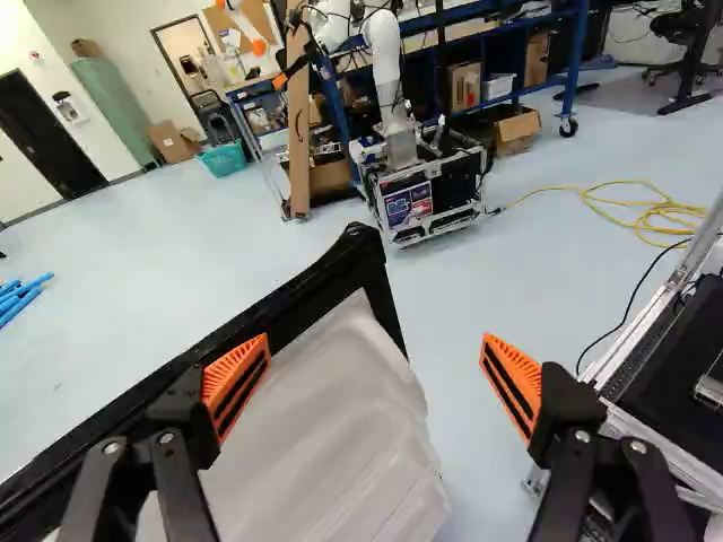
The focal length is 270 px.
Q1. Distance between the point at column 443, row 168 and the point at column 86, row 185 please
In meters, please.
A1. roughly 6.728 m

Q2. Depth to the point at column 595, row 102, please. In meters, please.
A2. Depth: 2.615 m.

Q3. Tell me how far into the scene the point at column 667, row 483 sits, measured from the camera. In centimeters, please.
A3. Estimated at 8.5 cm.

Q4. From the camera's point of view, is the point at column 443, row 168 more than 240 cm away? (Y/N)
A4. N

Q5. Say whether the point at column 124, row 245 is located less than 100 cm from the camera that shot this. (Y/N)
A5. N

